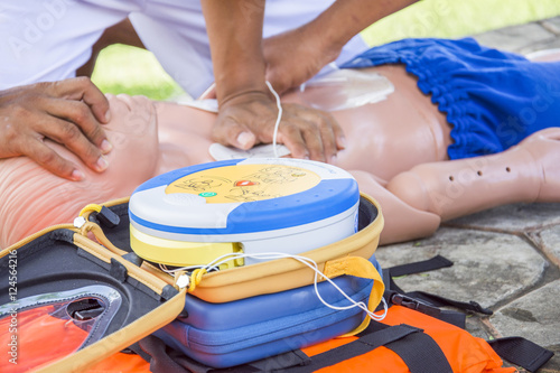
**Distance of the aed carrying case @ column 267, row 322 from the lens? Use centimetres. Roughly is fine.**
Approx. 79 cm

**need distance the aed device @ column 241, row 210 to the yellow aed label @ column 245, row 183
Use centimetres. Roughly is fine.**
Approx. 7 cm

**Tell me the actual length of the yellow aed label. Use centimetres. Roughly is fine.**
Approx. 14 cm

